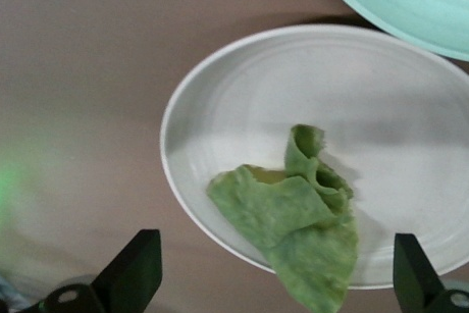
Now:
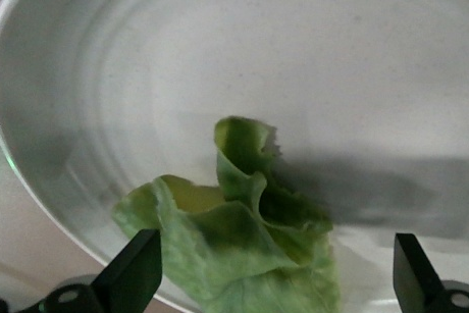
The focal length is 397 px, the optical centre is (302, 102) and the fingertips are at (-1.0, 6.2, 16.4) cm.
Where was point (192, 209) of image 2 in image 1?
[269, 182]
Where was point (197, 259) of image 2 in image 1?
[265, 219]
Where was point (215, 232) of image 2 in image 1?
[283, 197]
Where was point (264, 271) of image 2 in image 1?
[311, 223]
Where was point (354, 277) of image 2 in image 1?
[366, 230]
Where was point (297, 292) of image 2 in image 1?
[331, 238]
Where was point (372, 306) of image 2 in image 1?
[377, 251]
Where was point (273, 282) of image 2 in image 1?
[315, 233]
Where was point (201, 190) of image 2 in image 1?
[270, 172]
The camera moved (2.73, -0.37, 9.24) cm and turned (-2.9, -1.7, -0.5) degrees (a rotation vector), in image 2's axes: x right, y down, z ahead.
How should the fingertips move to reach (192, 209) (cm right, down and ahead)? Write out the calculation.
In image 1: (269, 182)
Lens distortion: small
With the camera's turn undone = (269, 182) rotated by (2.9, 1.7, 0.5) degrees = (280, 161)
Parallax in x = 280 - 192 = 88 px
Pixels from centre = 280 - 302 = -22 px
Depth = (focal length * move right - pixels from centre * move ahead) / parallax = (397 * 2.73 - (-22) * 9.24) / 88 = (1083.81 - (-203.28)) / 88 = 1287.09 / 88 = 14.6 cm
Right of the camera = (x - centre x) * depth / focal length = (192 - 302) * 14.6 / 397 = -4.0 cm
Down from the camera = (y - centre y) * depth / focal length = (209 - 102) * 14.6 / 397 = 3.9 cm
From the fingertips = (right, down, depth) - fingertips = (-4.0, 3.9, 14.6) - (-1.0, 6.2, 16.4) = (-3.0, -2.3, -1.8) cm
Is that point where the fingertips would close? no
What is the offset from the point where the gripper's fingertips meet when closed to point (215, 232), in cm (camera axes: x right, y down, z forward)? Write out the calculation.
In image 1: (283, 197)
Lens distortion: small
With the camera's turn undone = (283, 197) rotated by (2.9, 1.7, 0.5) degrees = (294, 176)
Parallax in x = 294 - 215 = 79 px
Pixels from centre = 294 - 302 = -8 px
Depth = (focal length * move right - pixels from centre * move ahead) / parallax = (397 * 2.73 - (-8) * 9.24) / 79 = (1083.81 - (-73.92)) / 79 = 1157.73 / 79 = 14.7 cm
Right of the camera = (x - centre x) * depth / focal length = (215 - 302) * 14.7 / 397 = -3.2 cm
Down from the camera = (y - centre y) * depth / focal length = (232 - 102) * 14.7 / 397 = 4.8 cm
From the fingertips = (right, down, depth) - fingertips = (-3.2, 4.8, 14.7) - (-1.0, 6.2, 16.4) = (-2.2, -1.4, -1.7) cm
Is that point where the fingertips would close? maybe
